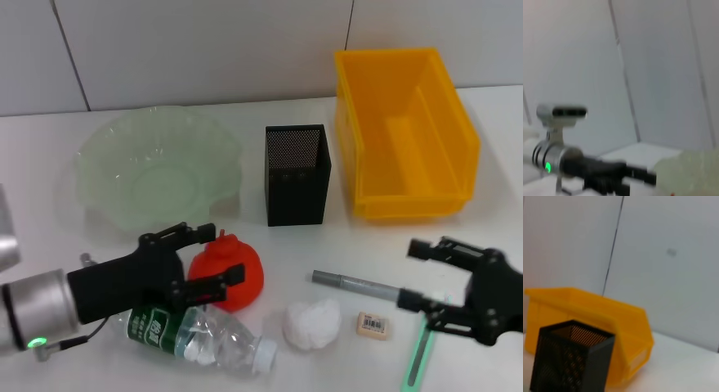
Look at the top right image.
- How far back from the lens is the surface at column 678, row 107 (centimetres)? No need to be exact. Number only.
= 79
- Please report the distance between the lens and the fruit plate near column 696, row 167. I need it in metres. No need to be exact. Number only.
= 0.59
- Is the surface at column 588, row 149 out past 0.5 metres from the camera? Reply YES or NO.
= YES
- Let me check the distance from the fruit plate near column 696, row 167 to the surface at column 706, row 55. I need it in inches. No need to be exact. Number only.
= 11
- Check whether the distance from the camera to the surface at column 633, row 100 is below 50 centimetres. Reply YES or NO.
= NO
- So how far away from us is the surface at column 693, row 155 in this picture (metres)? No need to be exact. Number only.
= 0.60
